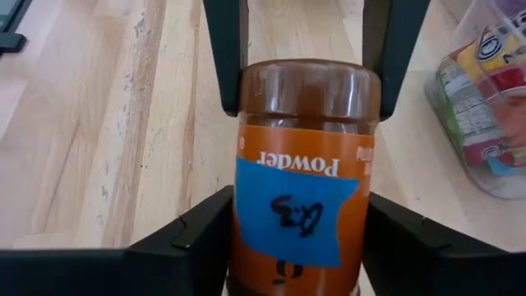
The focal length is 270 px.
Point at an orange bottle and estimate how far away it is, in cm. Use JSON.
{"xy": [309, 109], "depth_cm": 6.6}
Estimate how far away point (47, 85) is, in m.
0.295
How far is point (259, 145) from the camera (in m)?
0.072
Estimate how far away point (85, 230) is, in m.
0.219
